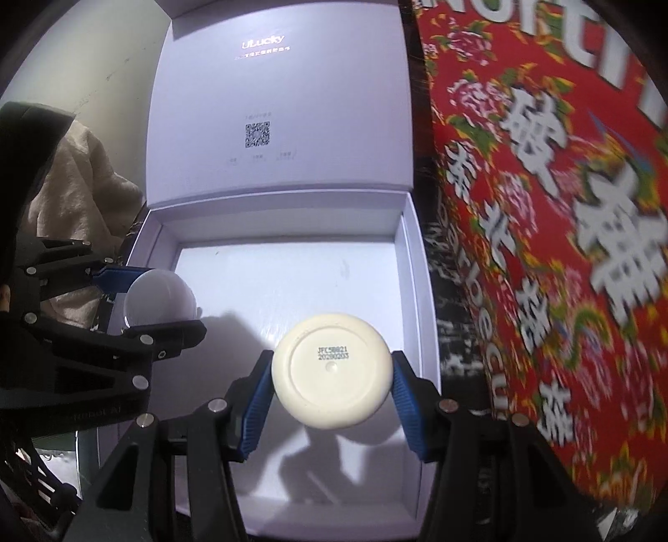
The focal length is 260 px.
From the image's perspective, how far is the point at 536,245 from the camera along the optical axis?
86mm

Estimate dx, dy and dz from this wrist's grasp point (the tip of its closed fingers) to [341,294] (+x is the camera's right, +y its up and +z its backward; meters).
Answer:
(0.007, 0.032, -0.069)

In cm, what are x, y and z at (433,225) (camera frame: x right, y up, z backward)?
(9.8, 6.1, -22.8)

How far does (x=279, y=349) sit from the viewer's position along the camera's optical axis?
0.351 ft

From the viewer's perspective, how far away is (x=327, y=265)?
8.21 inches

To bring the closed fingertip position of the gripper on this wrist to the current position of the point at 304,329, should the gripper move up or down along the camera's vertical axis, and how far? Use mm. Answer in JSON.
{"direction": "up", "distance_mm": 19}

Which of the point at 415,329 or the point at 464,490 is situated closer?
the point at 464,490

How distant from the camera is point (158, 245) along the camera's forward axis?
7.67 inches

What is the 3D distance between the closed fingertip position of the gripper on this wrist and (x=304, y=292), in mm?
81

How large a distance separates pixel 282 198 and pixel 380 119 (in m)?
0.092

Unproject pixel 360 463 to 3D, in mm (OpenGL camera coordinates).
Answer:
(20, -121, -146)

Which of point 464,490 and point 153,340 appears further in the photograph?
point 153,340

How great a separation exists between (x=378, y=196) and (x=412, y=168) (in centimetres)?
3.3

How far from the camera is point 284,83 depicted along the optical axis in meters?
0.140

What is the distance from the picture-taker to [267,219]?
0.659ft

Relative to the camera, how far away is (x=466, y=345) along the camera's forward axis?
7.08 inches

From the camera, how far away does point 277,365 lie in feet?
0.336

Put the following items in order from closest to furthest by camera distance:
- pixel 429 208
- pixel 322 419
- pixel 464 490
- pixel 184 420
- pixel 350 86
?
1. pixel 464 490
2. pixel 184 420
3. pixel 322 419
4. pixel 350 86
5. pixel 429 208

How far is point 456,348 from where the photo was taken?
7.08 inches

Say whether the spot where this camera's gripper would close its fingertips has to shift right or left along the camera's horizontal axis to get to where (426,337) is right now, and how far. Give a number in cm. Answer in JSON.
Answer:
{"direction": "right", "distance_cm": 5.4}

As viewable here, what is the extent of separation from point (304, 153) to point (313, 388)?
149 millimetres

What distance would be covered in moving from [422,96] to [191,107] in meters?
0.185

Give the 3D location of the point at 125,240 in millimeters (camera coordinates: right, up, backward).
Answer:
(-262, 61, -244)

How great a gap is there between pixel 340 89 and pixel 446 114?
0.249 ft

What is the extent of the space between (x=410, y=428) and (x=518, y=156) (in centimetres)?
11.7

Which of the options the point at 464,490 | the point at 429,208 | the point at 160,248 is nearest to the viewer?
the point at 464,490

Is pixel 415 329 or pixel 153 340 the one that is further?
pixel 415 329
